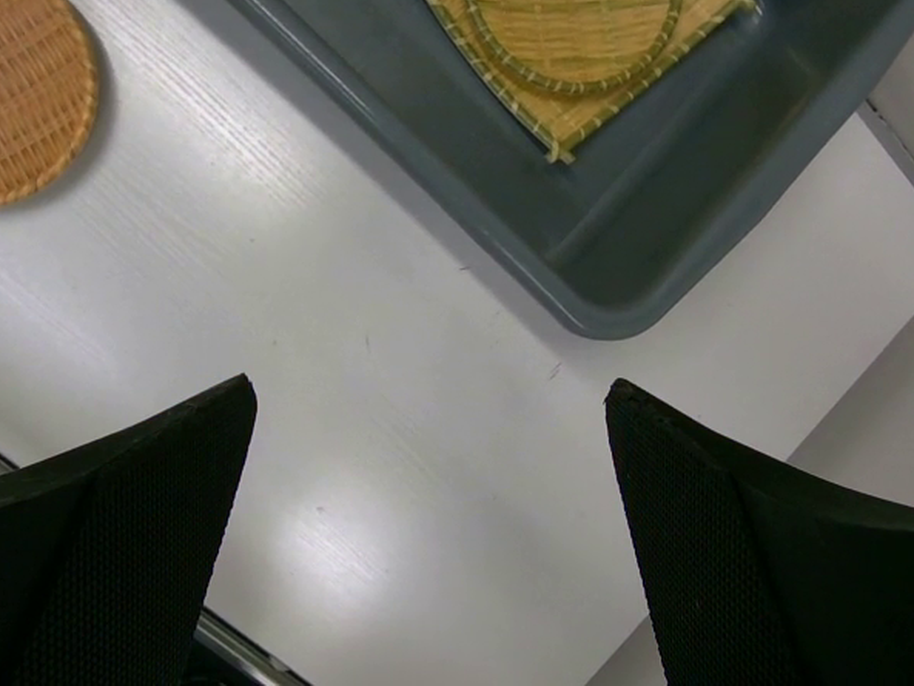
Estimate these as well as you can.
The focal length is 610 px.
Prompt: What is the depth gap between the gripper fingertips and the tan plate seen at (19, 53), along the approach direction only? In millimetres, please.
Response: 323 mm

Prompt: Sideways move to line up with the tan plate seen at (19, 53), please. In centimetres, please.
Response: Left 29.9 cm

